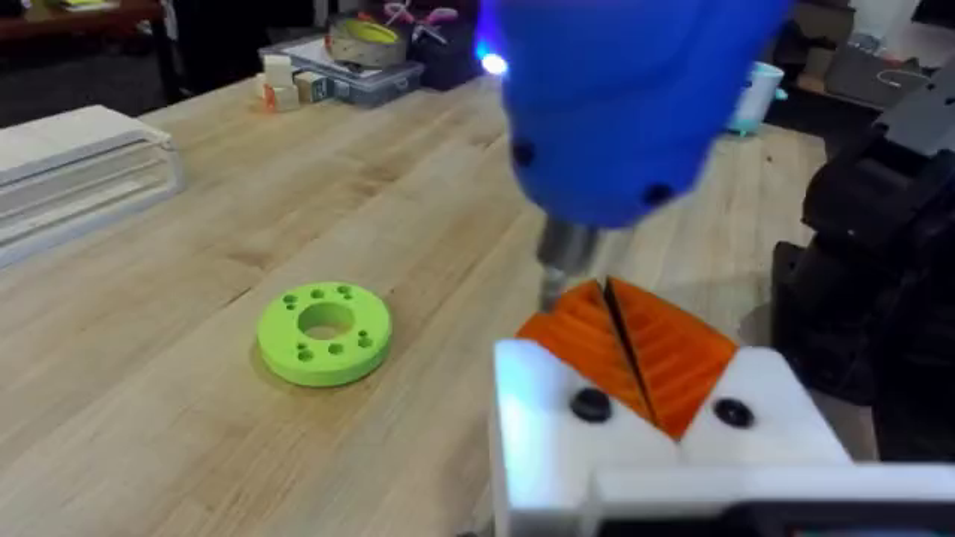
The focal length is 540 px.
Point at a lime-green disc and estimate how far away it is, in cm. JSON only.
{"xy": [326, 321], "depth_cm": 39.0}
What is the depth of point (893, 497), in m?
0.09
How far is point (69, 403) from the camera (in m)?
0.32
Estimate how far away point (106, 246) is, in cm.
43.6
